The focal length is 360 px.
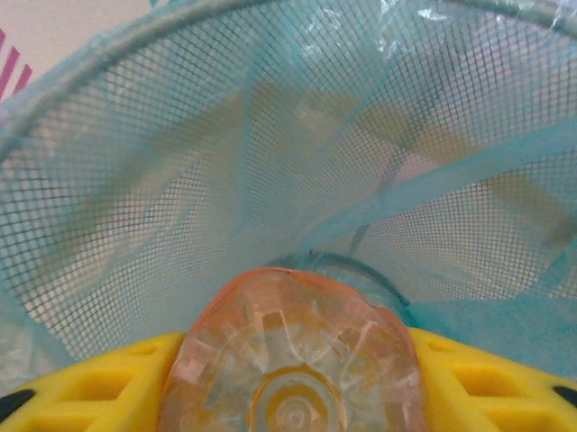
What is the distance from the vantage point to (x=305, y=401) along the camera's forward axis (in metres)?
0.069

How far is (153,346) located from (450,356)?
0.065 meters

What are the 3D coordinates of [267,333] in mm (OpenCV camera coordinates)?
(-3, 23, 71)

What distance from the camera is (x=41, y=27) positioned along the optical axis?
0.660 ft

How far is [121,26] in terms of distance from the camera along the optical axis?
203 millimetres

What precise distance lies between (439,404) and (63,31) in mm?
255

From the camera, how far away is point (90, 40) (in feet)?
0.693

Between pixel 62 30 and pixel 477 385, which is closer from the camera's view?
pixel 477 385

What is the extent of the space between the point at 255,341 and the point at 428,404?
0.036 meters

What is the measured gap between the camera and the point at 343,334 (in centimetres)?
7.2

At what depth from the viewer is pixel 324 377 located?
69mm

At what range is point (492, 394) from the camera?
0.233 ft

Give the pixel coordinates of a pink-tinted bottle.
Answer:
(288, 315)

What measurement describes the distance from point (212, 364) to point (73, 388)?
0.026 metres

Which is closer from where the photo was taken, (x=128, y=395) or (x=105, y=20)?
(x=128, y=395)

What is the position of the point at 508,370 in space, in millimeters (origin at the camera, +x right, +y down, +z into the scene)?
(44, 30, 68)

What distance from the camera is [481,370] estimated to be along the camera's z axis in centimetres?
7.0
